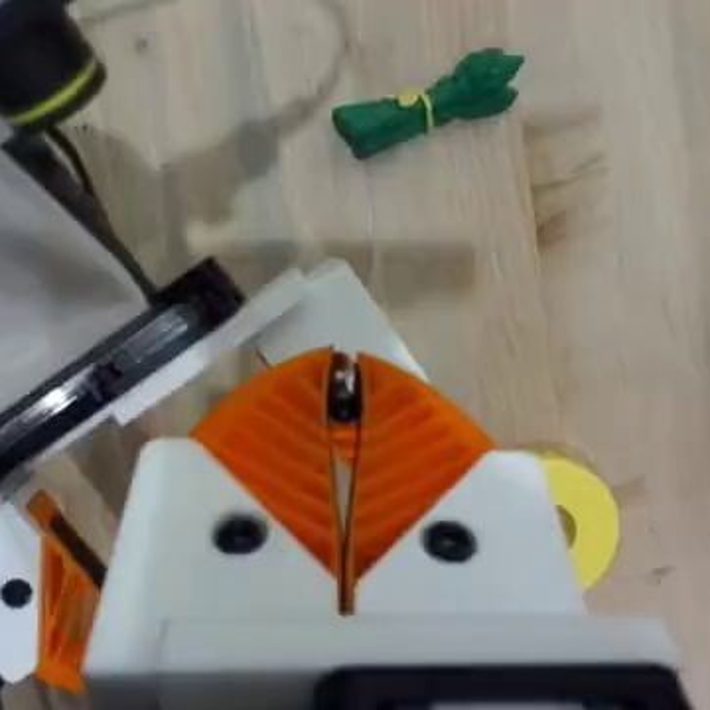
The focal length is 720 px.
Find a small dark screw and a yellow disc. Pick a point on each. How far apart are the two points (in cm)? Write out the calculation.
Small dark screw: at (446, 535), depth ≈ 14.1 cm
Yellow disc: at (578, 492), depth ≈ 41.7 cm
Difference in the image plane ≈ 13.3 cm
Depth difference = 41.7 − 14.1 = 27.6 cm
Total distance = √(difference in the image plane² + depth difference²) = √(13.3² + 27.6²) = 30.6 cm
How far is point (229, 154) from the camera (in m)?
0.40
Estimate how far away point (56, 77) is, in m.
0.11
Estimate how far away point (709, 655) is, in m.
0.45
